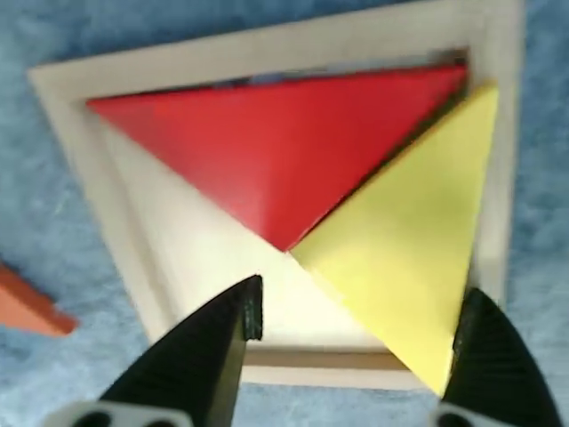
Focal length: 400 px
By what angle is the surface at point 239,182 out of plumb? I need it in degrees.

88

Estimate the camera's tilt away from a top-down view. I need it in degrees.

31

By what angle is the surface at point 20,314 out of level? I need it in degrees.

1

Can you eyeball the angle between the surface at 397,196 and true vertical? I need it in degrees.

89

